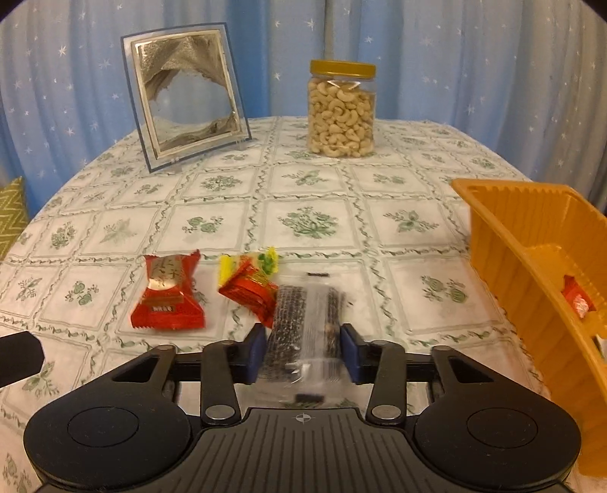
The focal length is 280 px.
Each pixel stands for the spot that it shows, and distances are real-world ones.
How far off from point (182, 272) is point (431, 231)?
216mm

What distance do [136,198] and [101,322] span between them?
0.617 feet

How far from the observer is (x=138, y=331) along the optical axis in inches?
6.67

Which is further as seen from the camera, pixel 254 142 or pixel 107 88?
pixel 107 88

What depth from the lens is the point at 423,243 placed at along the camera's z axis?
23.5 cm

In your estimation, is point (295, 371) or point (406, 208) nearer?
point (295, 371)

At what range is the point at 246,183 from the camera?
0.317 meters

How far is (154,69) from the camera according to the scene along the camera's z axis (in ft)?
0.940

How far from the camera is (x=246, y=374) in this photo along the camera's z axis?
0.287ft

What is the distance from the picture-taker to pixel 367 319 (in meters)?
0.179

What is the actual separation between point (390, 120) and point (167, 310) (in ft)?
1.991

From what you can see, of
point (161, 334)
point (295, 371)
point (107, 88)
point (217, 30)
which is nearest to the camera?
point (295, 371)

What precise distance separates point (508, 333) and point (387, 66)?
2.222ft

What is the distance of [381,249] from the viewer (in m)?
0.230

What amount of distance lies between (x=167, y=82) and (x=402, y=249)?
0.374m

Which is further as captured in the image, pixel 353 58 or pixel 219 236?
pixel 353 58

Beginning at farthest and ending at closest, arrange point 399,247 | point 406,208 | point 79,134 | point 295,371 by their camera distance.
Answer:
point 79,134, point 406,208, point 399,247, point 295,371

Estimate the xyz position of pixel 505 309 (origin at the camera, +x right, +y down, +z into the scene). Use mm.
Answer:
(152, 35, 171)

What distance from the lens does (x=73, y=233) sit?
0.259m

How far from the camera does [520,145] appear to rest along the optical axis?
2.029 ft

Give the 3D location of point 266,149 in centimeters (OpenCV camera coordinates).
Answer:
(-5.3, -16.8, 39.8)

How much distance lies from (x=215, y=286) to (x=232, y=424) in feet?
0.511

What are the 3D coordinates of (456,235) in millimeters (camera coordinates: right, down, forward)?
(146, -26, 242)
